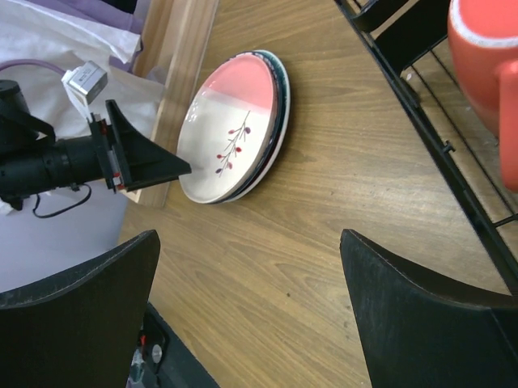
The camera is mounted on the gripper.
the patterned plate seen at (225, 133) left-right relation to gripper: Left.
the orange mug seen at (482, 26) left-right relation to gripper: Right.
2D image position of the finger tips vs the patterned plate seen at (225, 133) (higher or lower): Lower.
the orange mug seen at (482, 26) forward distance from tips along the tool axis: 6 centimeters.
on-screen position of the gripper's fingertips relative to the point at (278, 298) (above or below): Above.
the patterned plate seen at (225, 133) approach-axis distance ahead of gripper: 26 centimeters.
